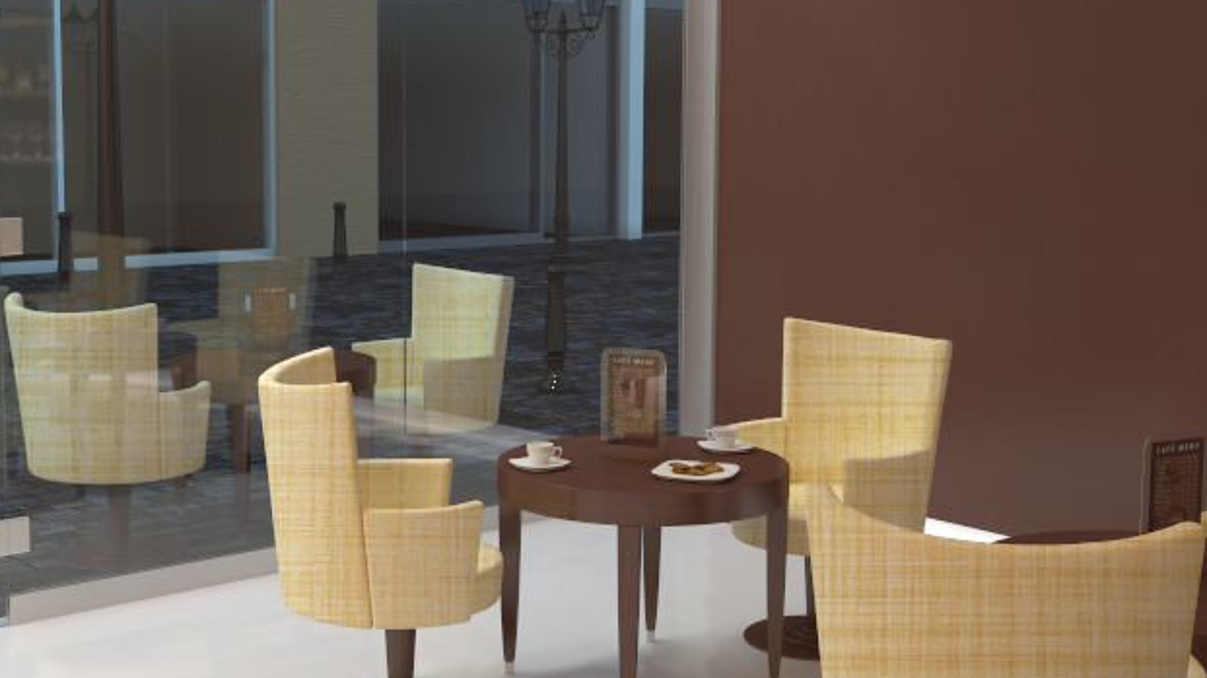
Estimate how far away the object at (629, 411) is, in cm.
518.0
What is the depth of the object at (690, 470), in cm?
496.5
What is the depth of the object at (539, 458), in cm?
506.0
